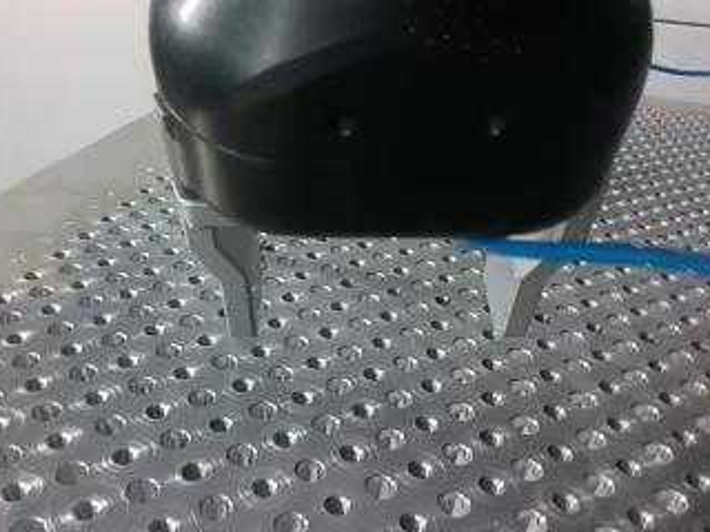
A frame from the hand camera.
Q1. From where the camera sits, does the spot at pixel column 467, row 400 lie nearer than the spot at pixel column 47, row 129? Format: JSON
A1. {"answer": true}

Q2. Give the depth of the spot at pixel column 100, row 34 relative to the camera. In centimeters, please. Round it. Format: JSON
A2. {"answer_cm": 122}

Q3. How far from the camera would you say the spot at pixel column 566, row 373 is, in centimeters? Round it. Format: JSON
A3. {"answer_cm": 24}

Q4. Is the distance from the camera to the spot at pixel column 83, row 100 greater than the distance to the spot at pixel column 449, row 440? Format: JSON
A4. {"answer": true}

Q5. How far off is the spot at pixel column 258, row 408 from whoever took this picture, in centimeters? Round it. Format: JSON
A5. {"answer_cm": 21}

